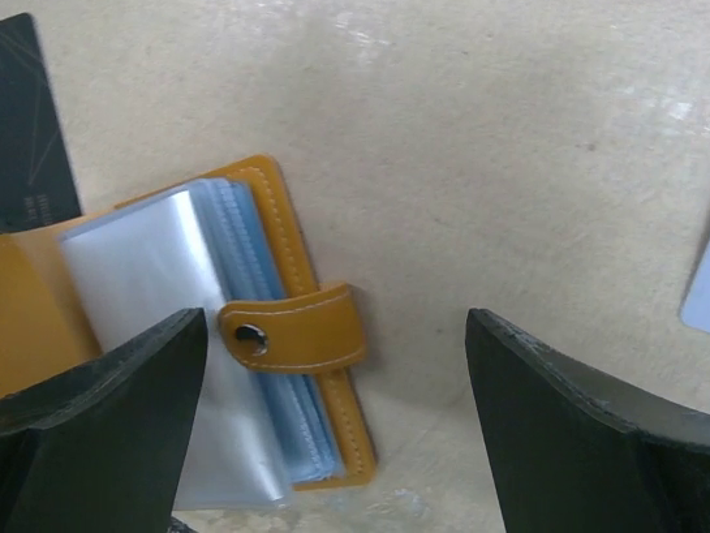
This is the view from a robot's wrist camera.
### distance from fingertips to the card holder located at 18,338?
Approximately 8.5 cm.

